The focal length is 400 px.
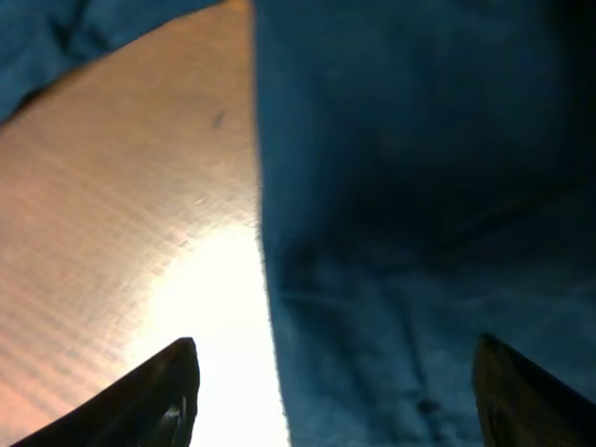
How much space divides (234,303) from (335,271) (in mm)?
40

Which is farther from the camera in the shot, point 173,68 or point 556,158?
point 173,68

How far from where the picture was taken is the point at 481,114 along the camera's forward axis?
124 millimetres

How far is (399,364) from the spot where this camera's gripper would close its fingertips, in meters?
0.051

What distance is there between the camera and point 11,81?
144mm

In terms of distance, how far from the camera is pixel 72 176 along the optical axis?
15.7cm

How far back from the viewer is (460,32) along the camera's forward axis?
0.122 metres

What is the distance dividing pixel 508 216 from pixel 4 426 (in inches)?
8.42

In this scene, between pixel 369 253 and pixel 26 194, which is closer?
pixel 369 253

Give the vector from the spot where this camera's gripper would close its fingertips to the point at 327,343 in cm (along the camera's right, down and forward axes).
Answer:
(0.2, 0.7, 4.4)

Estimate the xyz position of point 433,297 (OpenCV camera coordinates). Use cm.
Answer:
(4.6, 2.5, 13.4)

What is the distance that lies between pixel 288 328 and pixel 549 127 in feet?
0.359

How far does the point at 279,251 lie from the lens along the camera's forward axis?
0.472ft

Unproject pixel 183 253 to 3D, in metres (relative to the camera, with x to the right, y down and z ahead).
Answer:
(-0.042, 0.011, 0.152)

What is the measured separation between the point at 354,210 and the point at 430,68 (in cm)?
5.2

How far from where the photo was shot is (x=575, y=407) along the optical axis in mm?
59

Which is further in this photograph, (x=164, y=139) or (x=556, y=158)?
(x=164, y=139)

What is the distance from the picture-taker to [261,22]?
135mm

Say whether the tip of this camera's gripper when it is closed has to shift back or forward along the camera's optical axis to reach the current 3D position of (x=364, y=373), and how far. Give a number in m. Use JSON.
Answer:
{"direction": "forward", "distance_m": 0.042}

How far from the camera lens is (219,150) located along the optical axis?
14.5 cm

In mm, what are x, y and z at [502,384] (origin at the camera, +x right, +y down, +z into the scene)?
(39, 31, 74)

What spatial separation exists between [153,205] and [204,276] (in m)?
0.032

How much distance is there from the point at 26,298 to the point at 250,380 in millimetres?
94

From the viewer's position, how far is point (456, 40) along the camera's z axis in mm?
123

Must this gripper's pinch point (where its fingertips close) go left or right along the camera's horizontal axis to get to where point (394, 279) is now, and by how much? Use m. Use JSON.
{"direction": "right", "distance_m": 0.025}
